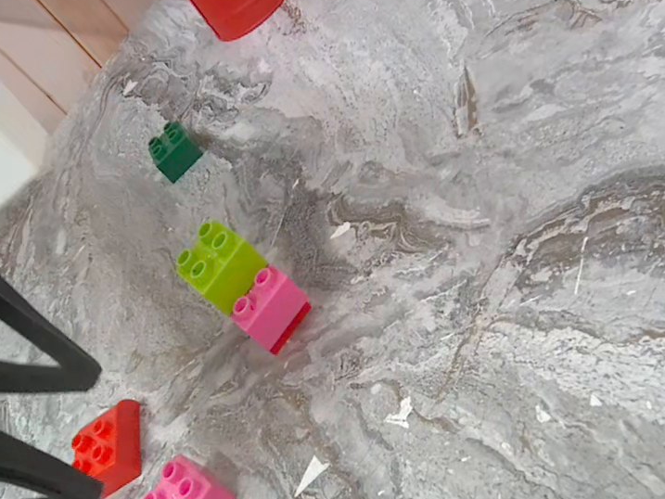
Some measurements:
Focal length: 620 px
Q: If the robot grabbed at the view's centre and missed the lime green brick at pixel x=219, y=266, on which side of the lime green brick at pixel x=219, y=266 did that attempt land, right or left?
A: right
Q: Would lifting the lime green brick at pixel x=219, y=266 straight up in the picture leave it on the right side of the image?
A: no
